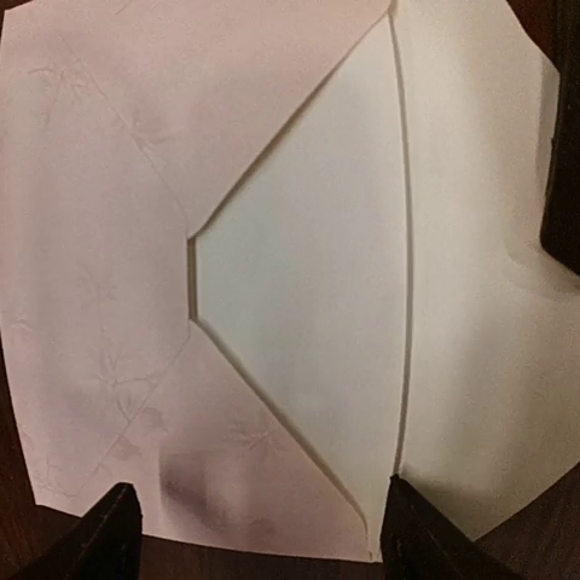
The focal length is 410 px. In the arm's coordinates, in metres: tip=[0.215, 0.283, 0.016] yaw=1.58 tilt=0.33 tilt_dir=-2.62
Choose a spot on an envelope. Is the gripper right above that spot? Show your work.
Envelope: at (280, 293)
Where the gripper would land: (264, 492)
Offset right in the picture ~ 0.004 m
Offset up in the picture ~ 0.053 m
Picture right, in the arm's axes = (cos(yaw), sin(yaw)) = (cos(1.58), sin(1.58)) = (-0.009, 1.000)
Picture up, in the arm's axes = (-sin(yaw), cos(yaw)) = (-1.000, -0.009)
Move = offset right * picture right + offset up * picture up = 0.004 * (-0.009, 1.000) + 0.053 * (-1.000, -0.009) = (-0.053, 0.004) m
Target = tip + move = (0.215, 0.283) + (-0.053, 0.004) = (0.162, 0.287) m
Length of the move = sqrt((-0.053)**2 + 0.004**2) = 0.053 m
Lined up (within 0.02 m)? 0.053 >= 0.02, so no
